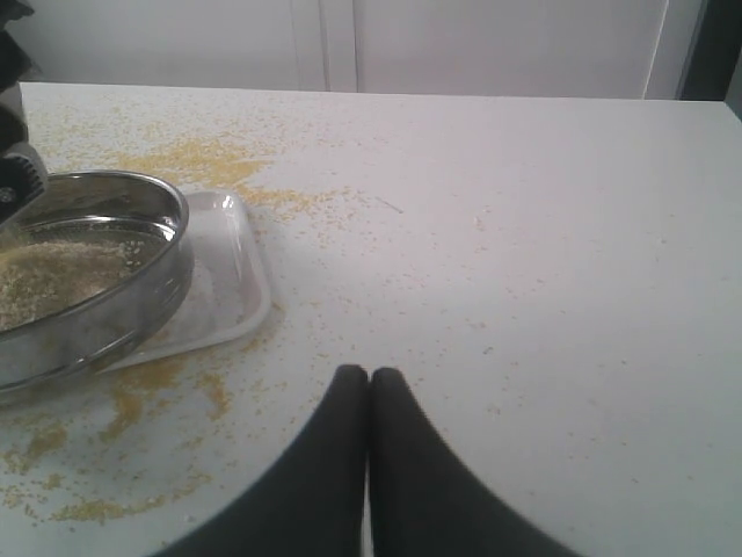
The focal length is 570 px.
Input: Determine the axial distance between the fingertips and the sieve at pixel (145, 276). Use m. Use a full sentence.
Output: Measured along the approach axis, the fingertips are short of the sieve at pixel (145, 276) by 0.206 m.
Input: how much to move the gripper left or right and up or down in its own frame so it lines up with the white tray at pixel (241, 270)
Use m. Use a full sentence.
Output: The alignment correction needed for the white tray at pixel (241, 270) in the tool frame is 0.091 m to the left and 0.086 m down.
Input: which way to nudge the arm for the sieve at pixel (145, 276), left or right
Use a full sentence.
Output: Aligning the TCP with the sieve at pixel (145, 276) requires a shift to the left.
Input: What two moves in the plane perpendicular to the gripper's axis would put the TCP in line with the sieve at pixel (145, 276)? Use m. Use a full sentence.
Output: Aligning the claw with the sieve at pixel (145, 276) in the gripper frame takes 0.126 m to the left and 0.055 m down.
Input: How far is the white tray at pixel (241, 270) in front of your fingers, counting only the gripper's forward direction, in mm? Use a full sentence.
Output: The gripper's remaining advance to be level with the white tray at pixel (241, 270) is 291 mm.
